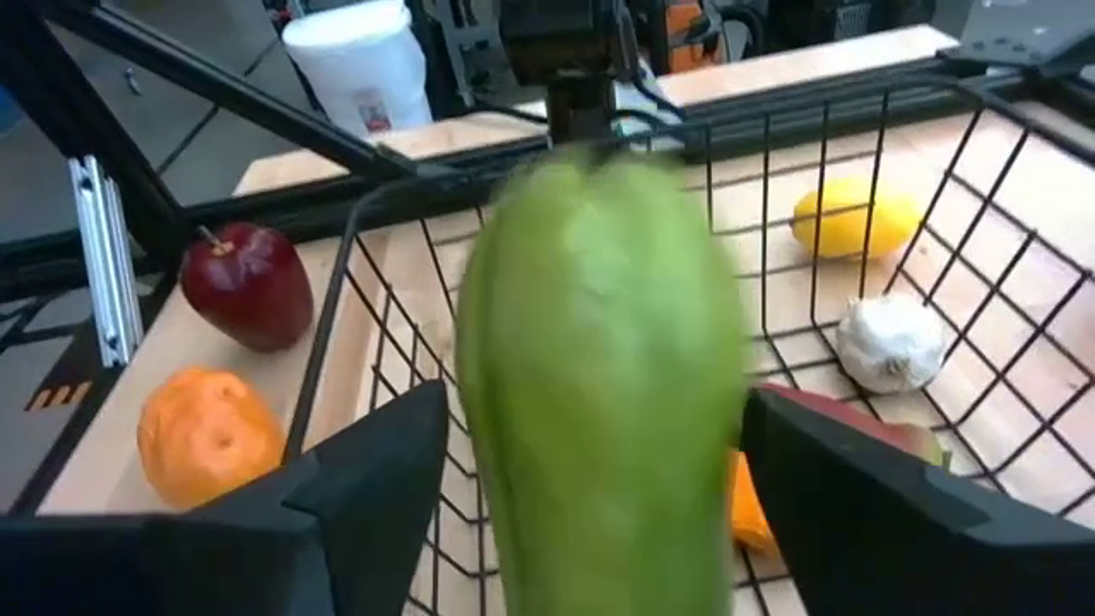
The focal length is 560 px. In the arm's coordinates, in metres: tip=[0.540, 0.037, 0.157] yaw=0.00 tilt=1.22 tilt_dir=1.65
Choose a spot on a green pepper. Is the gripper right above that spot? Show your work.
Green pepper: at (597, 358)
Where the gripper would land: (605, 405)
Gap right in the image ≈ 0.001 m
Gap up in the image ≈ -0.009 m, after correcting for the viewing angle (in raw pixels, the point is above the landing spot)
Image right, in the arm's axes = (cos(yaw), sin(yaw)) = (cos(0.00), sin(0.00)) = (1.000, 0.000)
Image up, in the arm's axes = (-sin(yaw), cos(yaw)) = (0.000, 1.000)
Move = gap right * image right + gap up * image up = 0.001 * (1.000, 0.000) + (-0.009) * (0.000, 1.000) = (0.001, -0.009) m
New position = tip + move = (0.540, 0.037) + (0.001, -0.009) = (0.541, 0.028) m
Distance to move = sqrt(0.001^2 + (-0.009)^2) = 0.009 m
Lined up (within 0.02 m)? 0.009 < 0.02, so yes
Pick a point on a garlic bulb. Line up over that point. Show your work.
Garlic bulb: at (890, 343)
Where the gripper would land: (605, 405)
Gap right in the image ≈ 0.122 m
Gap up in the image ≈ 0.113 m
Image right, in the arm's axes = (cos(yaw), sin(yaw)) = (cos(0.00), sin(0.00)) = (1.000, 0.000)
Image up, in the arm's axes = (-sin(yaw), cos(yaw)) = (0.000, 1.000)
Move = gap right * image right + gap up * image up = 0.122 * (1.000, 0.000) + 0.113 * (0.000, 1.000) = (0.122, 0.113) m
New position = tip + move = (0.540, 0.037) + (0.122, 0.113) = (0.662, 0.150) m
Distance to move = sqrt(0.122^2 + 0.113^2) = 0.166 m
Lined up to begin with (within 0.02 m)? 0.166 >= 0.02, so no
